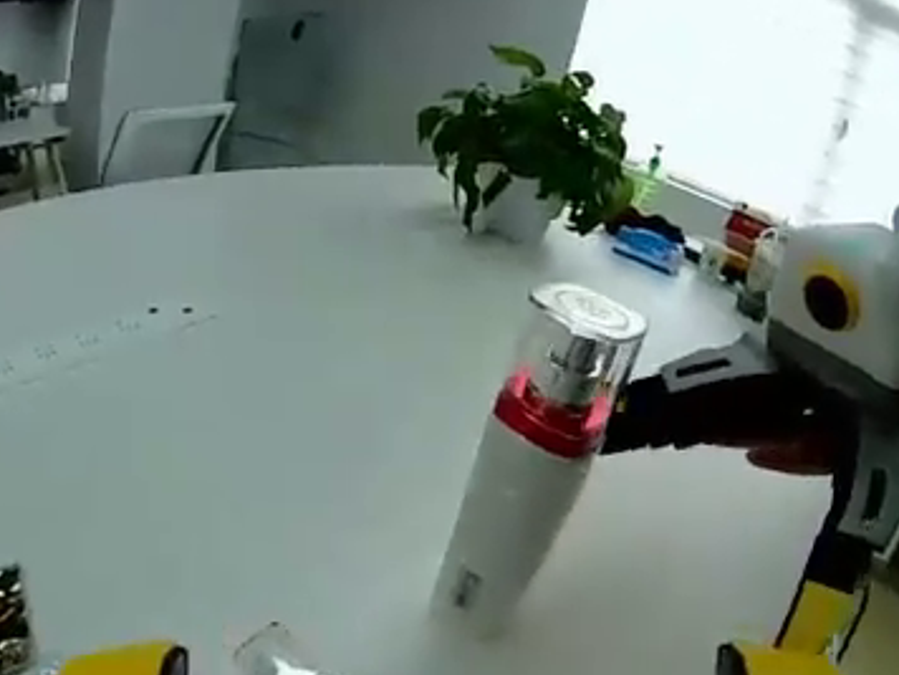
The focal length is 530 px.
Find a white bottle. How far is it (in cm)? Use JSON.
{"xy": [577, 347], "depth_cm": 16.9}
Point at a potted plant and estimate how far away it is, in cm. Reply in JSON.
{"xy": [534, 152], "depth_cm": 73.9}
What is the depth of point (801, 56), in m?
1.448
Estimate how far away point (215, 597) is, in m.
0.232
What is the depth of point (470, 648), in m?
0.242
